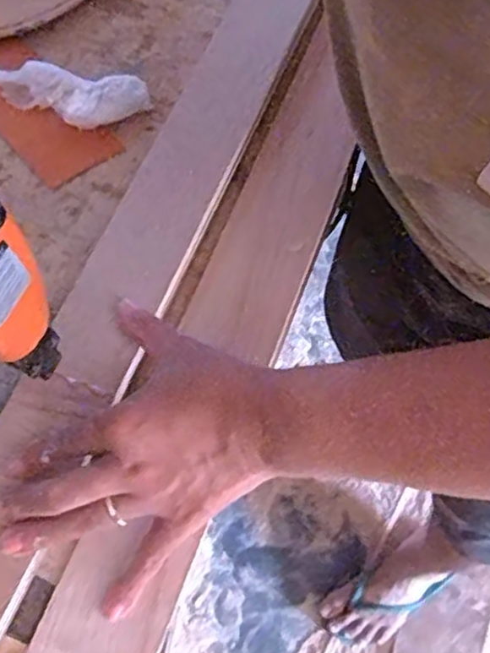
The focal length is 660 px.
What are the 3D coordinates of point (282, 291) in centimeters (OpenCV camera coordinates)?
(2.7, -2.6, 48.0)

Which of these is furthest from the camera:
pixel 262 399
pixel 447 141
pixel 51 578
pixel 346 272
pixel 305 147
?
pixel 346 272

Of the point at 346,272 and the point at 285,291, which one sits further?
the point at 346,272

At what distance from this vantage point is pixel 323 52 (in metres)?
0.568

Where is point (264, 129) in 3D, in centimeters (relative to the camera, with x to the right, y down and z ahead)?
(1.6, -16.5, 54.4)

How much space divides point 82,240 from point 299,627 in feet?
2.927

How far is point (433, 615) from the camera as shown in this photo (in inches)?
45.36

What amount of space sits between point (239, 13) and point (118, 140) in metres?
0.156

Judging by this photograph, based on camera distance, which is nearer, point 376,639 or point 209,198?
point 209,198

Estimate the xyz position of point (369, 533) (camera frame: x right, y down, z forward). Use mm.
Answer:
(221, 368, 1205)

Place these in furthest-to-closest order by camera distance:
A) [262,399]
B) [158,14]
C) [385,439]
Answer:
[158,14]
[262,399]
[385,439]

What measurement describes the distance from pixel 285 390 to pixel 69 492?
0.131 meters

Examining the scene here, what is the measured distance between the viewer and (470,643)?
1131mm

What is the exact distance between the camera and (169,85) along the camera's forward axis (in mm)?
562

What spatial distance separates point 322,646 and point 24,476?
0.895 m

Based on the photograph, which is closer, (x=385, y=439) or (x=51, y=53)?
(x=385, y=439)

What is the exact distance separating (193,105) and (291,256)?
0.146 meters

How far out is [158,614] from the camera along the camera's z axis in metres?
0.394

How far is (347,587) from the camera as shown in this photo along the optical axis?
3.733ft

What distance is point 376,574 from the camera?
1129 mm

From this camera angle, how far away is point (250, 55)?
0.540m

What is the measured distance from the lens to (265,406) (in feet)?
1.178

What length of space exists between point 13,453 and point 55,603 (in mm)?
93
